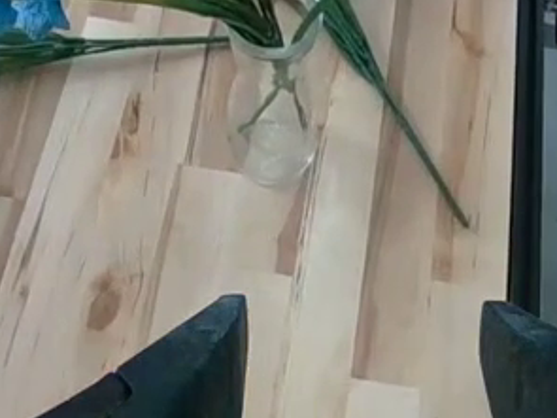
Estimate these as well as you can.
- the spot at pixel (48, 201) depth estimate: 399 millimeters
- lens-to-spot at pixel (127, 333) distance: 372 millimeters
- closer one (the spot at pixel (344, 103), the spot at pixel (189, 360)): The spot at pixel (189, 360)
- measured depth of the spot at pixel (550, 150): 1370 millimeters
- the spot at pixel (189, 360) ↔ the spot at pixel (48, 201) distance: 348 millimeters
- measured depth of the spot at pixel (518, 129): 427 millimeters
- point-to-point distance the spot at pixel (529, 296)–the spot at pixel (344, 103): 180 millimeters
